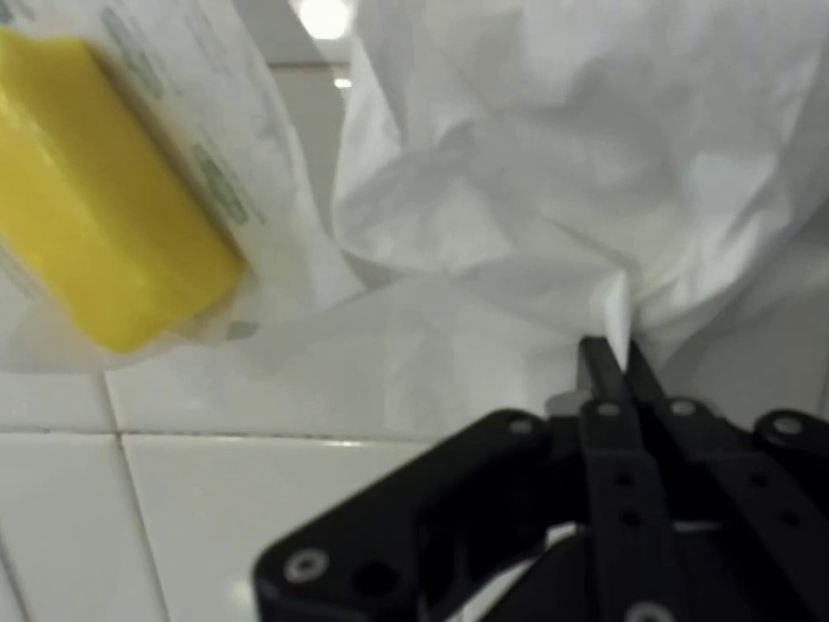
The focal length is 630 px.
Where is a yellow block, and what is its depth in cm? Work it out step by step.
Pixel: (71, 184)
Opposite edges: (0, 237), (145, 133)
Apparent span = √((145 - 0)² + (237 - 133)²) = 178 px
Physical span ≈ 4.2 cm
Depth = focal length · physical span / apparent span = 630 · 4.2 / 178 = 14.9 cm
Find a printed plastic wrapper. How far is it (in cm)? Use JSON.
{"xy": [182, 63], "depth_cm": 15.1}
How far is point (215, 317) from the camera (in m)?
0.17
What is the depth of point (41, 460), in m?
0.22
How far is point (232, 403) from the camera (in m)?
0.20
